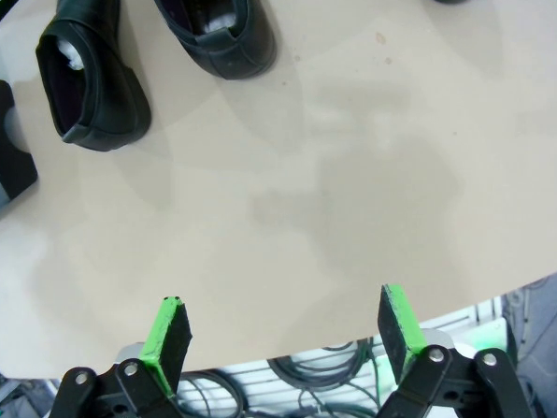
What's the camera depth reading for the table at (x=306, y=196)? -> That's 0.321 metres.
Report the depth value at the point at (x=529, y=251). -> About 0.288 metres.
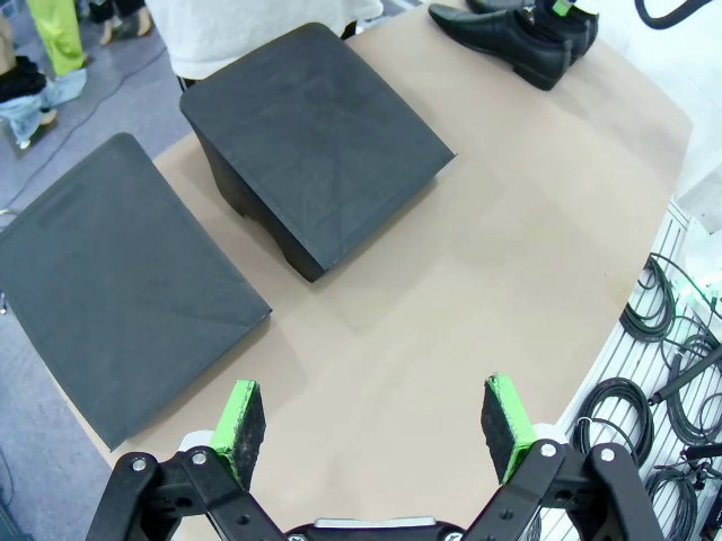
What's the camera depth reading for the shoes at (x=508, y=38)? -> That's 0.566 metres.
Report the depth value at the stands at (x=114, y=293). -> About 0.334 metres.
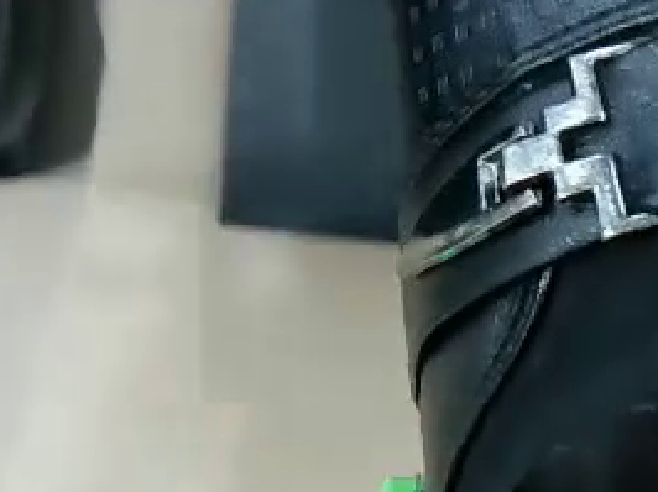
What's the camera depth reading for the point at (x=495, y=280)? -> That's 0.096 metres.
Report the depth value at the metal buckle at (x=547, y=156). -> About 0.093 metres.
